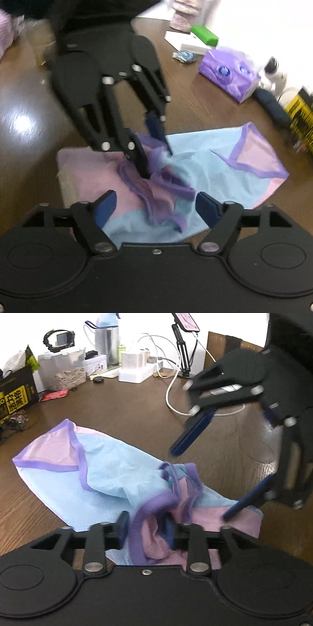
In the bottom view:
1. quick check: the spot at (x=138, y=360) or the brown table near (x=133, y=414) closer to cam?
In the comparison between the spot at (x=138, y=360) and the brown table near (x=133, y=414), the closer to the camera is the brown table near (x=133, y=414).
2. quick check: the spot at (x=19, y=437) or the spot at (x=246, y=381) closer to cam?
In the comparison between the spot at (x=19, y=437) and the spot at (x=246, y=381), the closer to the camera is the spot at (x=246, y=381).
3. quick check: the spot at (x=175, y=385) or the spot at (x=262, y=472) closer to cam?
In the comparison between the spot at (x=175, y=385) and the spot at (x=262, y=472), the closer to the camera is the spot at (x=262, y=472).
